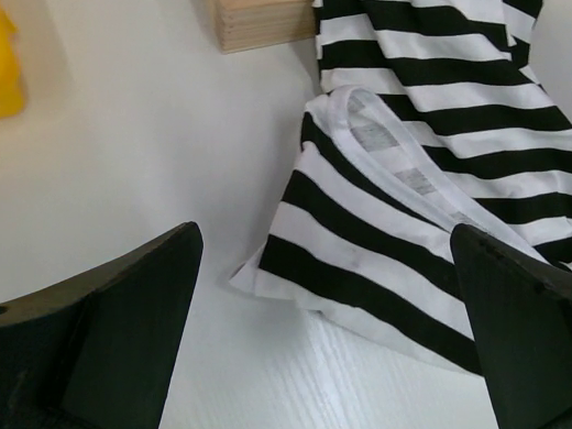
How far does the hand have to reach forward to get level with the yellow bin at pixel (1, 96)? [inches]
Approx. 4.0 inches.
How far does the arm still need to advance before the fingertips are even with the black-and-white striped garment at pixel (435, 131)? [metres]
Around 0.145 metres forward.
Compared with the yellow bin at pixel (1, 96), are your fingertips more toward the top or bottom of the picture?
The fingertips are closer to the bottom edge than the yellow bin at pixel (1, 96).
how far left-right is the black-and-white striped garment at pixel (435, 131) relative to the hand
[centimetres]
I'd say 7.3 centimetres to the right.
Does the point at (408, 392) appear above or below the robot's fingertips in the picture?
The point at (408, 392) appears below the robot's fingertips in the picture.
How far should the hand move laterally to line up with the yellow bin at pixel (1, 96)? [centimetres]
Around 17.9 centimetres to the left.
